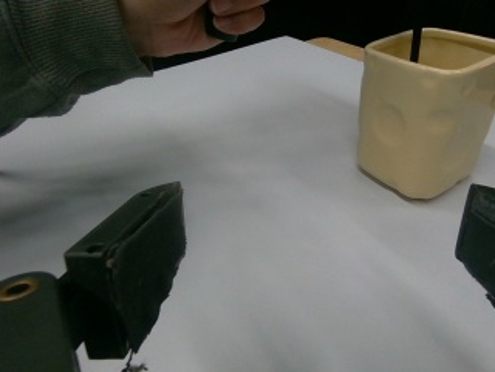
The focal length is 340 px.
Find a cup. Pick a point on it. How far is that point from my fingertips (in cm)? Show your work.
Where the fingertips would meet: at (313, 205), depth: about 11.2 cm
Cup: at (430, 99), depth: about 21.4 cm
Forward = object depth - fingertip depth = 21.4 - 11.2 = 10.2 cm
Right of the fingertips: about 8.3 cm
Down from the fingertips: about -6.1 cm
Distance = sqrt(forward^2 + right^2 + down^2) = sqrt(10.2^2 + 8.3^2 + (-6.1)^2) = 14.5 cm
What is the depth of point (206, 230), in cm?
26.7
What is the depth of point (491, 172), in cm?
29.8
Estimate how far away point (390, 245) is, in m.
0.24
